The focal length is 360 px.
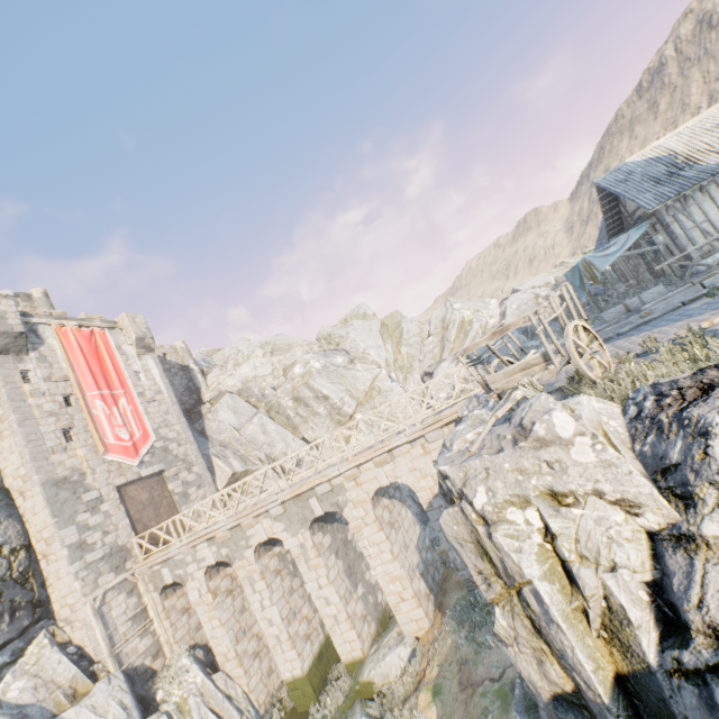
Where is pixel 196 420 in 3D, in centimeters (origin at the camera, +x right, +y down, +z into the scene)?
(-1302, 488, 2864)

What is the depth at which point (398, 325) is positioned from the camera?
128ft

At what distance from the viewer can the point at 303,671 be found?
1480 centimetres

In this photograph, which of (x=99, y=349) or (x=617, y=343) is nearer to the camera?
(x=617, y=343)

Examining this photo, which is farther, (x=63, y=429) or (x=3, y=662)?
(x=63, y=429)

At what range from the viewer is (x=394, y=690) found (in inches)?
470

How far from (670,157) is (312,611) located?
27298 millimetres

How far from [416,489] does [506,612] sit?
29.3ft

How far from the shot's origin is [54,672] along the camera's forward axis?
13734 mm

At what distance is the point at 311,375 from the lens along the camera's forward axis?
3312cm

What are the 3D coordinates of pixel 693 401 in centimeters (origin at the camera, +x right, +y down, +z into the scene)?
(305, 38, 328)

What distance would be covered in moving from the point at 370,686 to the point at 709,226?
2307 cm

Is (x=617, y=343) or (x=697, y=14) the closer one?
(x=617, y=343)

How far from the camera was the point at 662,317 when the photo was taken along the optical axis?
962 cm

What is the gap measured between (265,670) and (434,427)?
14462 millimetres

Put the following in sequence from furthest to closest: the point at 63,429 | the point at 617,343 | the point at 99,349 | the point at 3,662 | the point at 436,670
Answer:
the point at 99,349 > the point at 63,429 > the point at 3,662 > the point at 436,670 > the point at 617,343

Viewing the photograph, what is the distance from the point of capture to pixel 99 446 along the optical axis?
18609 mm

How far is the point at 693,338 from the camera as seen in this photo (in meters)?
5.23

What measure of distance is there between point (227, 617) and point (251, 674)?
2.59 meters

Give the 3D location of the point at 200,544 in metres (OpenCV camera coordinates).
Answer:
(-7.21, 8.38, 16.30)

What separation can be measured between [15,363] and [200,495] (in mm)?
11933

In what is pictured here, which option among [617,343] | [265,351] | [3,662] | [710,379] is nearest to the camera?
[710,379]

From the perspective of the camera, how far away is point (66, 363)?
63.4 feet
